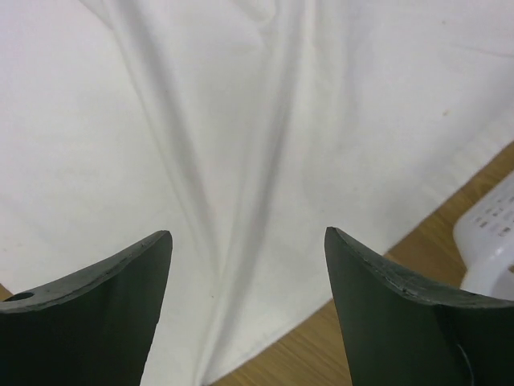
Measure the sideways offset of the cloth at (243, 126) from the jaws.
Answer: Left 0.6 cm
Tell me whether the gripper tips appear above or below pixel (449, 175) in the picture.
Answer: Below
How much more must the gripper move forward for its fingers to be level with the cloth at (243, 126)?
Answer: 12.0 cm
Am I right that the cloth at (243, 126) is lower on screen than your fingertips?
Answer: No
